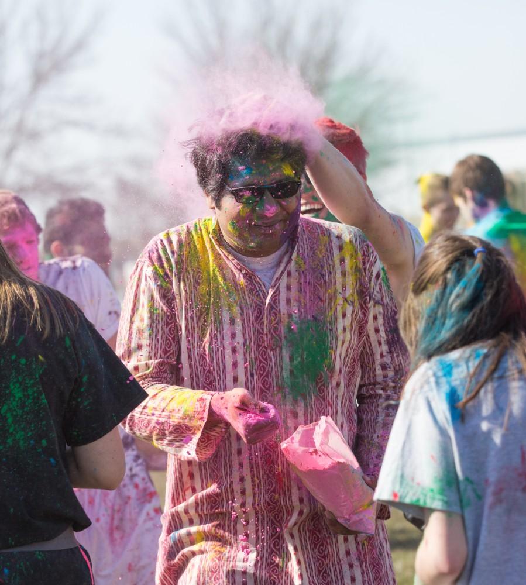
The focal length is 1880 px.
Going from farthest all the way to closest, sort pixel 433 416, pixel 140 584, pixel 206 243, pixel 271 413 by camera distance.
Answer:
pixel 140 584, pixel 206 243, pixel 271 413, pixel 433 416

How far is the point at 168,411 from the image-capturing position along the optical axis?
197 inches

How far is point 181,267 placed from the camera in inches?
212

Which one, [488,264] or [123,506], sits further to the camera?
[123,506]

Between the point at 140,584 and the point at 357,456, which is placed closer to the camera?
the point at 357,456

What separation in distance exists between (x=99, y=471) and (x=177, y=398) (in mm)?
573

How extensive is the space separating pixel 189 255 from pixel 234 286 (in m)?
0.19

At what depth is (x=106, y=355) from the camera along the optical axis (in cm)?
451

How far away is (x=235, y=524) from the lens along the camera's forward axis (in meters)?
5.08

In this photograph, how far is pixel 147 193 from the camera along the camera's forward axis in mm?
6879

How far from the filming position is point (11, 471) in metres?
4.05

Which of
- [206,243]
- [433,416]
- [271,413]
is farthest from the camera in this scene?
[206,243]

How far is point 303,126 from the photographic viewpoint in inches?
213

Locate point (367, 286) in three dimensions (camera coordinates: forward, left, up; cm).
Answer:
(553, -31, 2)

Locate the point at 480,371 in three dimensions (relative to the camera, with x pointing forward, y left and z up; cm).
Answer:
(384, -44, -16)

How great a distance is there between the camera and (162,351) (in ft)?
17.3

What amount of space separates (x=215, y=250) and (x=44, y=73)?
16.1 m

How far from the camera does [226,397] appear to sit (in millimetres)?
4789

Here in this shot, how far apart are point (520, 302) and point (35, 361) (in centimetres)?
107

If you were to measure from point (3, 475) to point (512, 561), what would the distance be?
3.60ft

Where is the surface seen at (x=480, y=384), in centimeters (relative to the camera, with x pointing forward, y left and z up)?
(379, -44, -18)

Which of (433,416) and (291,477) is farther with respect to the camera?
(291,477)

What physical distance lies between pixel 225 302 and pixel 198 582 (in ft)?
2.65
